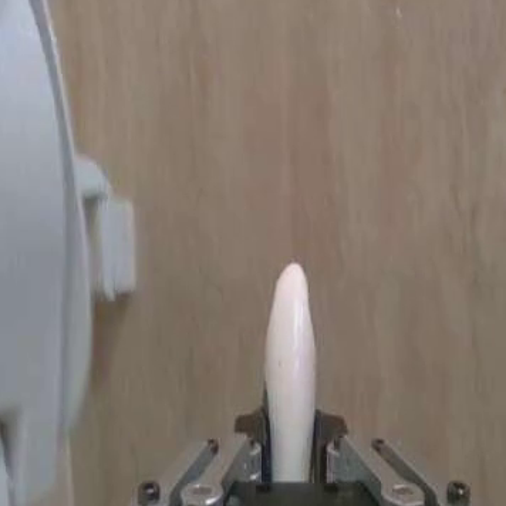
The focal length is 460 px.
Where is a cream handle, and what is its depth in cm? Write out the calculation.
Pixel: (289, 364)
Edge pixels: (265, 373), (316, 373)
Apparent size = 316 - 265 = 51 px
Physical size: about 2.1 cm
Depth = focal length * physical size / apparent size = 460 * 2.1 / 51 = 18.9 cm
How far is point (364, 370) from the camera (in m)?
0.45
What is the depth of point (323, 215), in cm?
46.4
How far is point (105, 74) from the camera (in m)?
0.59
